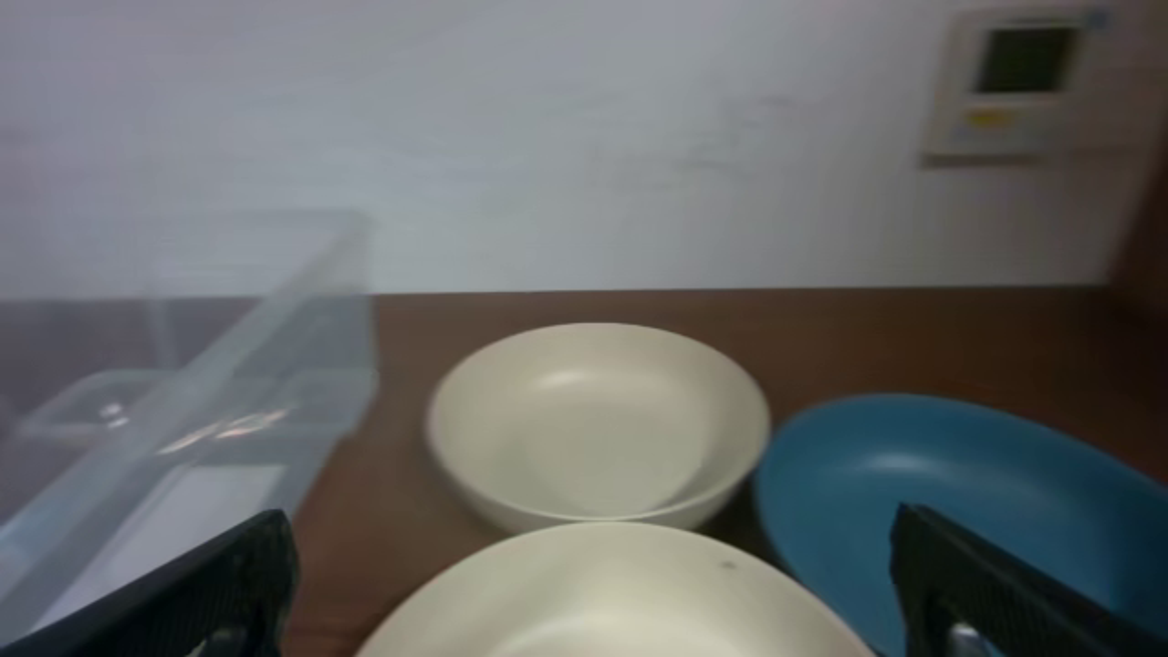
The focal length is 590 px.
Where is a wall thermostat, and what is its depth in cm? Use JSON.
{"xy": [1015, 46], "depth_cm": 51.0}
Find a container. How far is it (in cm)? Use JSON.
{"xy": [208, 389], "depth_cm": 24.9}
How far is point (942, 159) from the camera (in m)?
0.567
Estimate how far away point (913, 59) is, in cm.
52.6
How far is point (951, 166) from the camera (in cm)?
57.1
